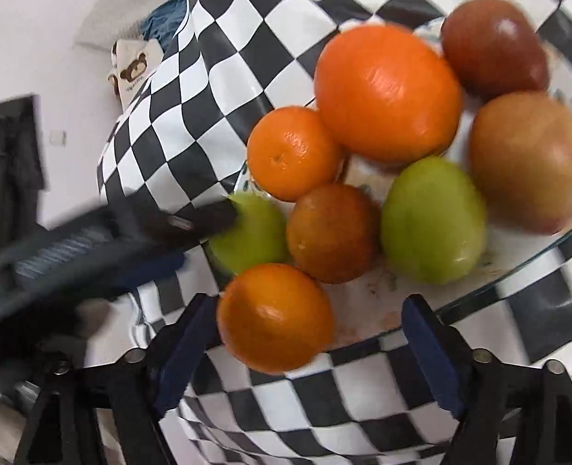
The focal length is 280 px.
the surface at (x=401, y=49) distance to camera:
4.0 inches
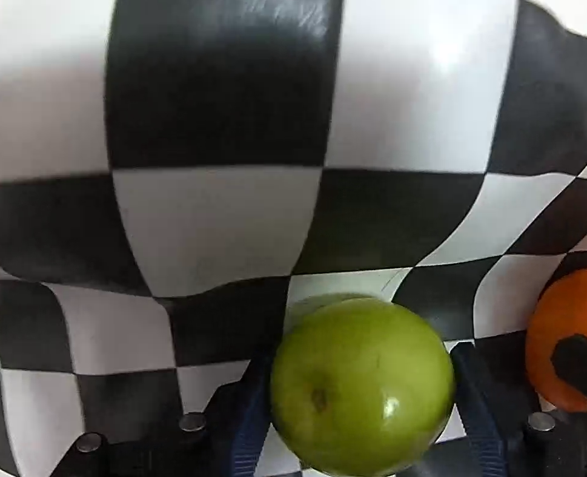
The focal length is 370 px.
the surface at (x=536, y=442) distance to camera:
2.4 inches
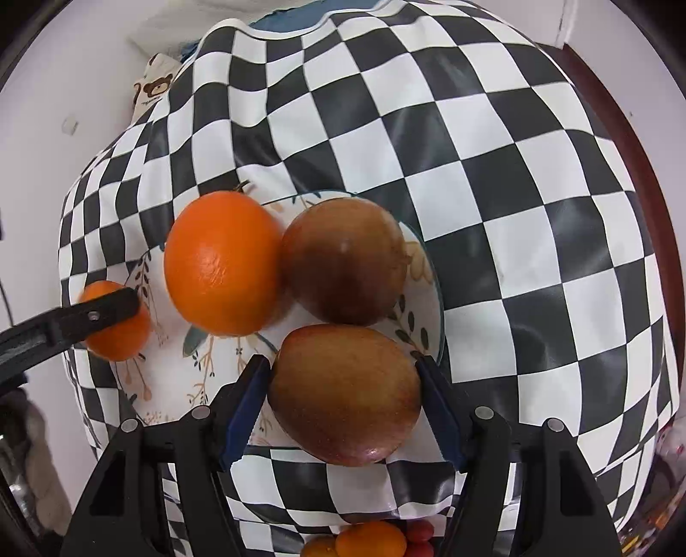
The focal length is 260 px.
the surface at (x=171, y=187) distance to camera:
7.2 inches
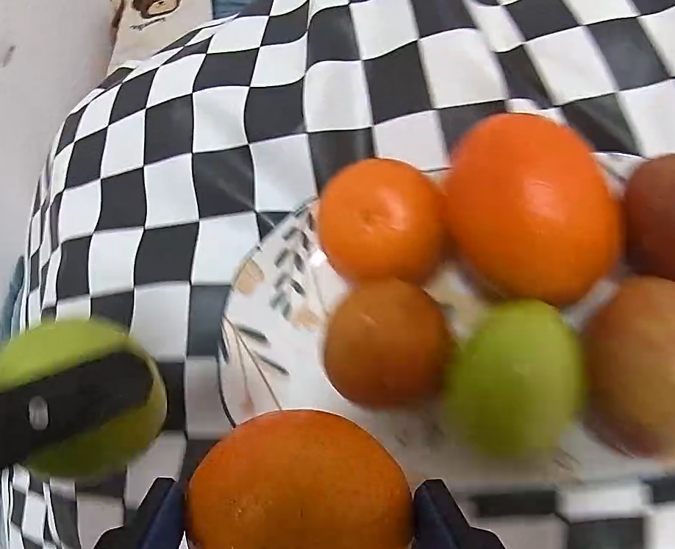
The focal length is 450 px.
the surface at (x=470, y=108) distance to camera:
8.7 inches
